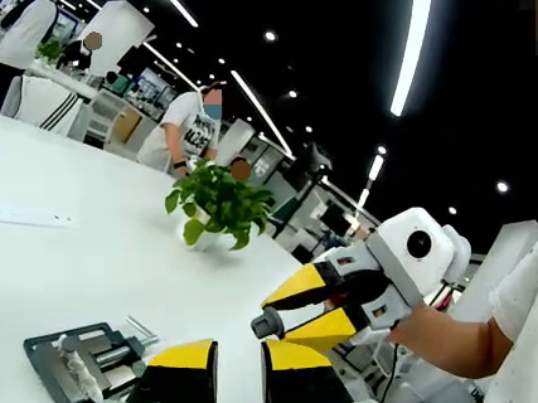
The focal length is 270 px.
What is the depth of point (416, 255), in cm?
18.2
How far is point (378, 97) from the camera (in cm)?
273.2
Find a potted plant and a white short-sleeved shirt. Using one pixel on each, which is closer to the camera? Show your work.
Potted plant: pixel (221, 204), depth ≈ 81.5 cm
White short-sleeved shirt: pixel (198, 129), depth ≈ 166.3 cm
Compare the depths: 81.5 < 166.3
Closer to the camera: potted plant
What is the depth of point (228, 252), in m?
1.089
